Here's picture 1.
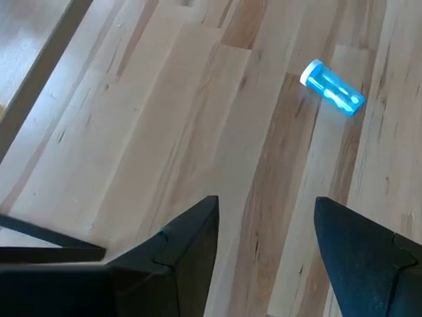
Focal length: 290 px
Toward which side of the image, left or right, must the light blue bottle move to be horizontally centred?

Left.

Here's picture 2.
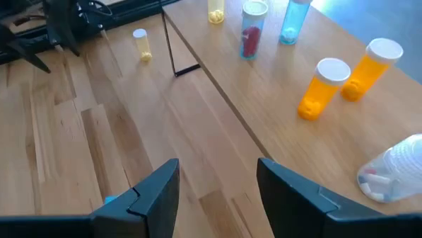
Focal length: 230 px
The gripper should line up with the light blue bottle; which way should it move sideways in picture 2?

Right.

